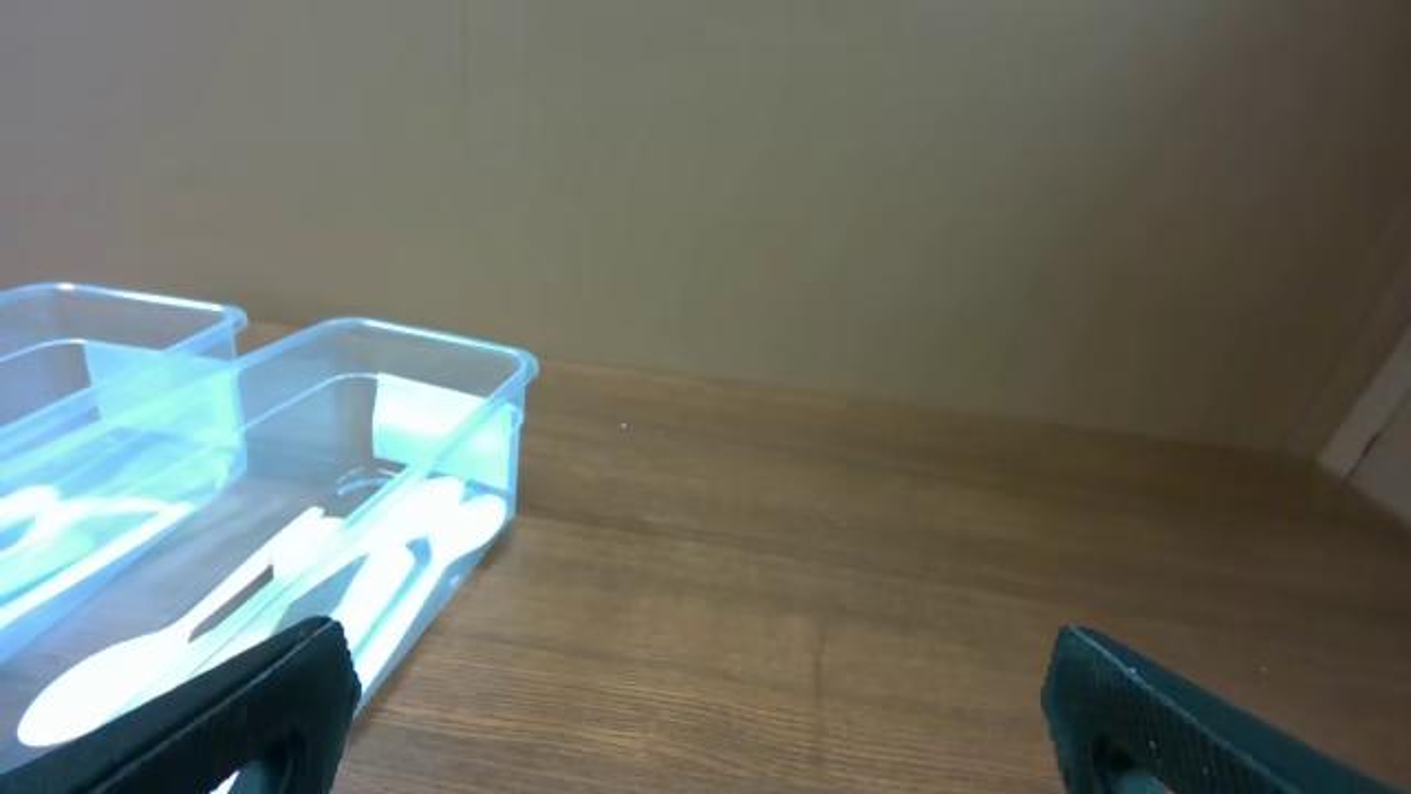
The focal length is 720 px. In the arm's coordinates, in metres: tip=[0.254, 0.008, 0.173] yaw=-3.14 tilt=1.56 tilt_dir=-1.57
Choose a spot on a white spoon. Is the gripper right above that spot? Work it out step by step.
White spoon: at (84, 695)
Where the gripper would land: below the picture
Offset right in the picture: about -0.224 m
Offset up in the picture: about 0.130 m
Picture right, in the arm's axes = (cos(yaw), sin(yaw)) = (cos(-3.14), sin(-3.14)) = (-1.000, -0.002)
Picture up, in the arm's axes = (-sin(yaw), cos(yaw)) = (0.002, -1.000)
Move = offset right * picture right + offset up * picture up = -0.224 * (-1.000, -0.002) + 0.130 * (0.002, -1.000) = (0.224, -0.130) m
Goal = tip + move = (0.254, 0.008) + (0.224, -0.130) = (0.478, -0.122) m
Length of the move = sqrt(0.224^2 + (-0.130)^2) = 0.259 m
Lined up (within 0.02 m)? 0.259 >= 0.02, so no
